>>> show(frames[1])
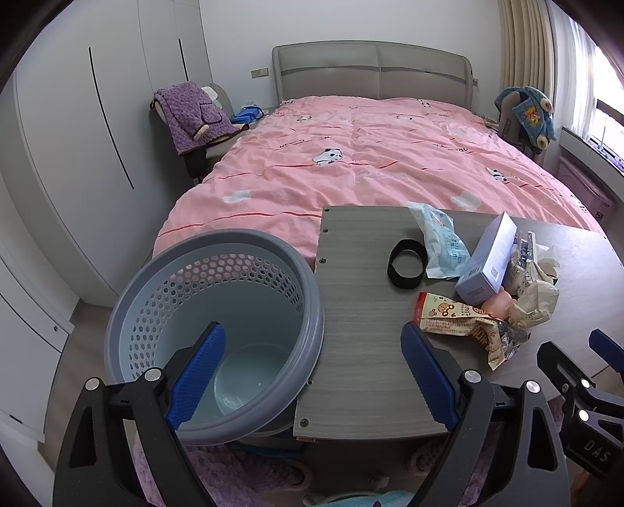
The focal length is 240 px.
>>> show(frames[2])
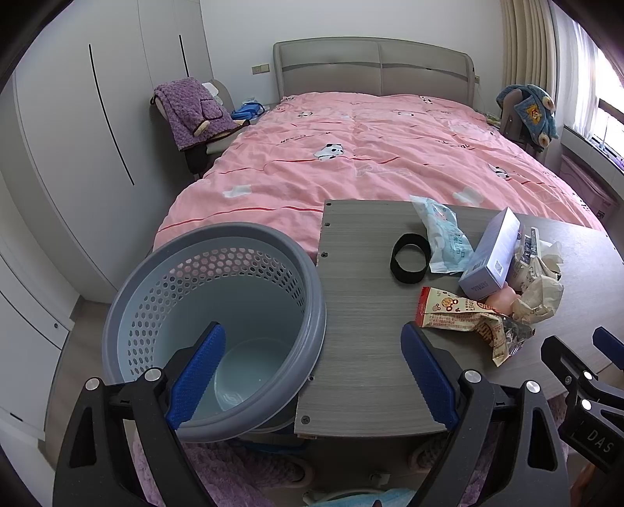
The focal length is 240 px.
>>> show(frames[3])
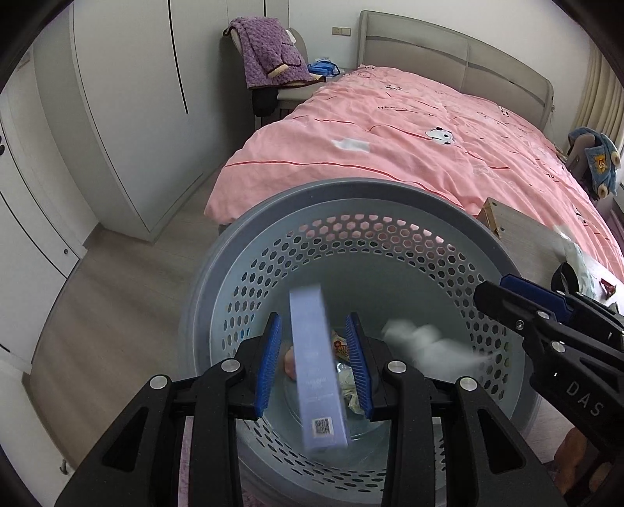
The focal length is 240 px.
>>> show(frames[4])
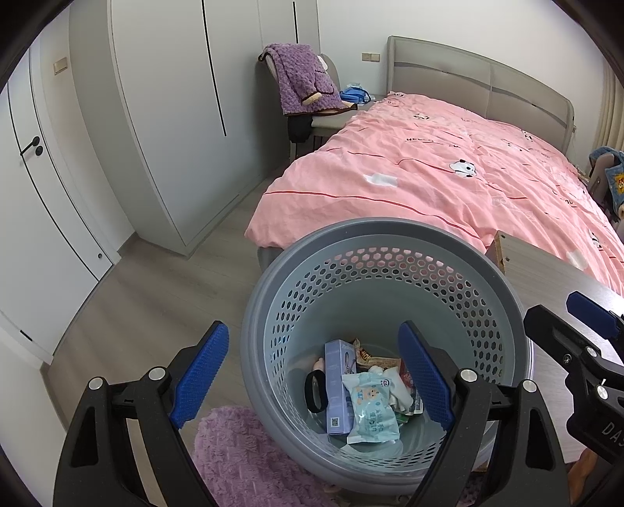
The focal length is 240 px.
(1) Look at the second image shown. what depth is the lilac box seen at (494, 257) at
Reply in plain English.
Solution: The camera depth at the lilac box seen at (494, 257) is 19.1cm.
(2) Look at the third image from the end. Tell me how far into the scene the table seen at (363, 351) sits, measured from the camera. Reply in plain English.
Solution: The camera sees the table seen at (363, 351) at a depth of 20.0cm.
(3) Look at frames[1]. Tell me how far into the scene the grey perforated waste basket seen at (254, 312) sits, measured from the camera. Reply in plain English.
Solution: The estimated depth of the grey perforated waste basket seen at (254, 312) from the camera is 37.7cm.
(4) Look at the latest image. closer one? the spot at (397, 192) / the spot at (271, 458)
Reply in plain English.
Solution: Measured from the camera, the closer of the spot at (397, 192) and the spot at (271, 458) is the spot at (271, 458).
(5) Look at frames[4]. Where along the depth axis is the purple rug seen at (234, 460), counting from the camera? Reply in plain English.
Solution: Relative to the camera, the purple rug seen at (234, 460) sits at a depth of 21.7cm.
